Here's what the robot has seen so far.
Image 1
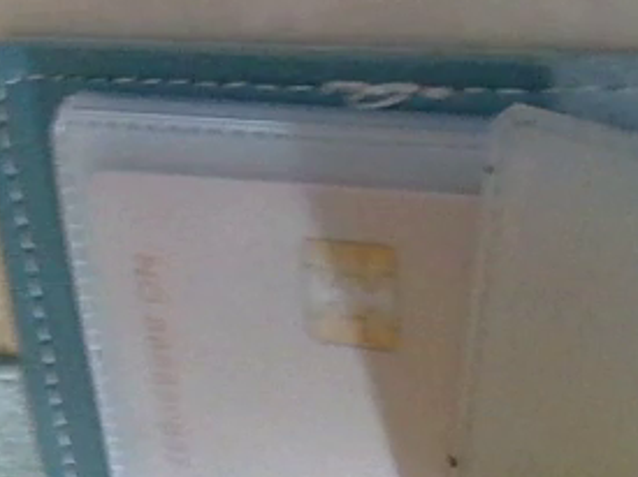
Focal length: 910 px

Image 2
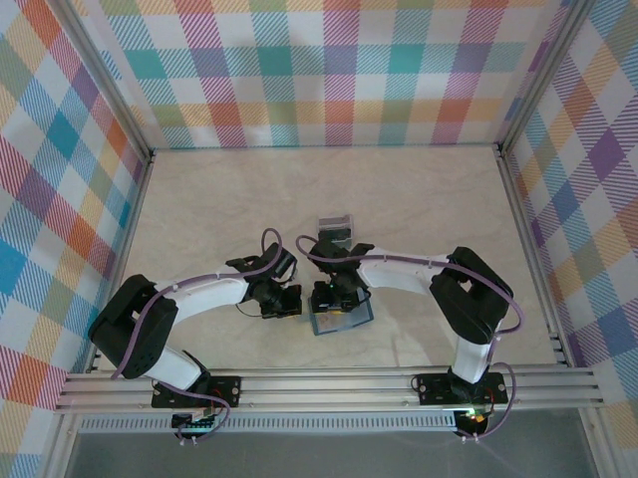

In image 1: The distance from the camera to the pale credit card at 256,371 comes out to 9.7 centimetres.
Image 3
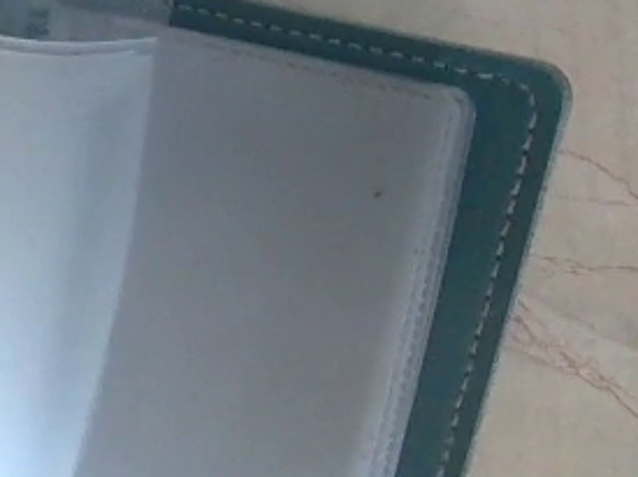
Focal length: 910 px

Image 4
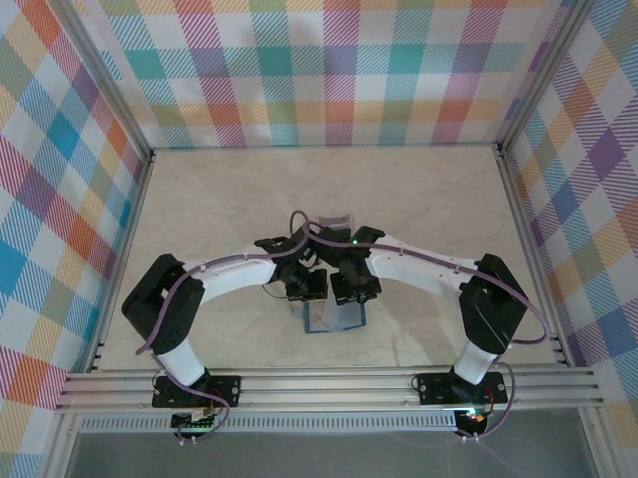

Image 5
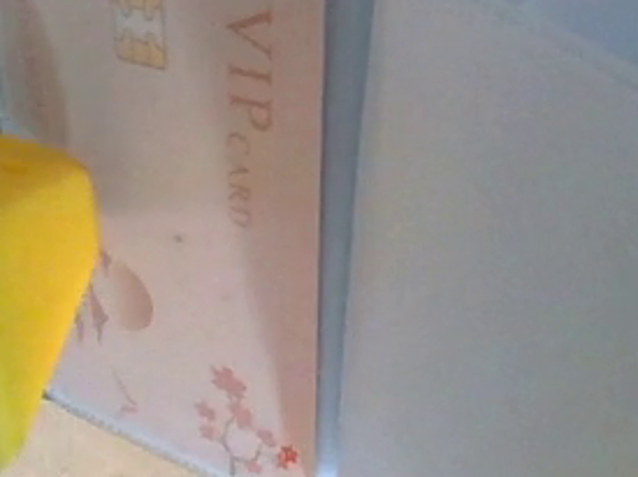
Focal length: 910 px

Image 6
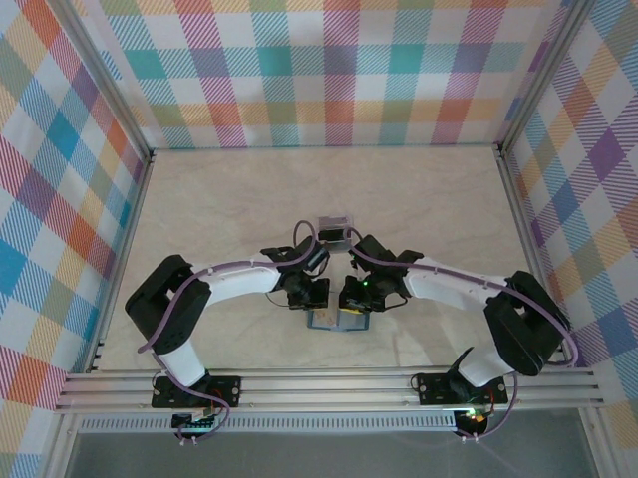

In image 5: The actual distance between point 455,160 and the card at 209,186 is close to 3.8 centimetres.
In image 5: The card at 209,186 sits 13.0 centimetres from the camera.
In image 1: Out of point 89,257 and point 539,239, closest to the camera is point 539,239.
